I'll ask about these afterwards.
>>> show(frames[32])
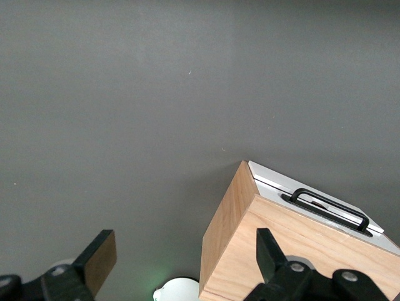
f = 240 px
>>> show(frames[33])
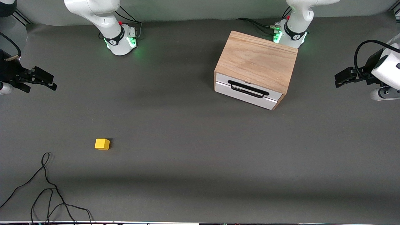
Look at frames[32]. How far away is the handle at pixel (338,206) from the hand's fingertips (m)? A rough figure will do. 0.44
